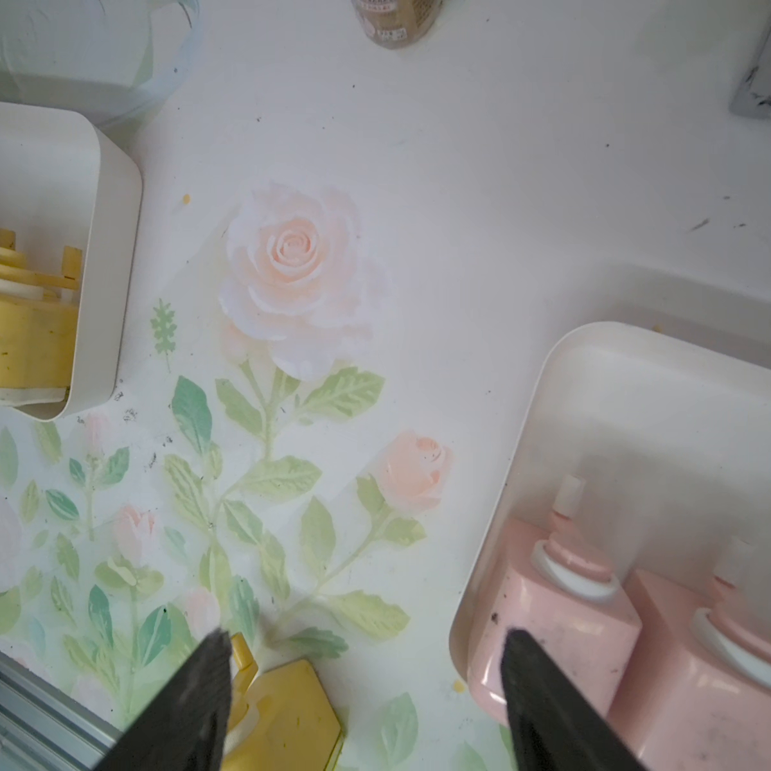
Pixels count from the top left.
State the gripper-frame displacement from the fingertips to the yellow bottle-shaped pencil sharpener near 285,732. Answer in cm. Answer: 4.9 cm to the left / 18.7 cm down / 8.4 cm forward.
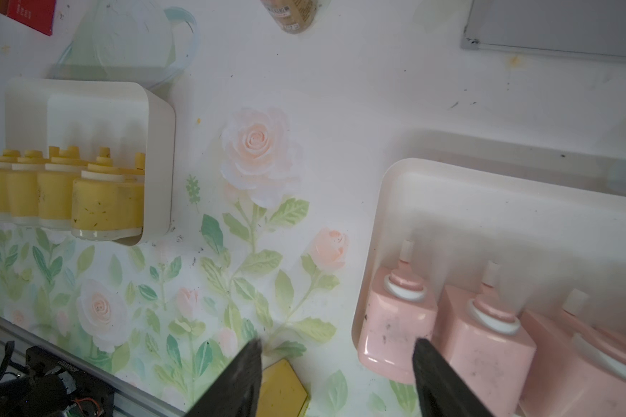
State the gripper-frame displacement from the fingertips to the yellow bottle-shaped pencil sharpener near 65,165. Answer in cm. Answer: 31.3 cm to the left / 1.0 cm up / 20.3 cm forward.
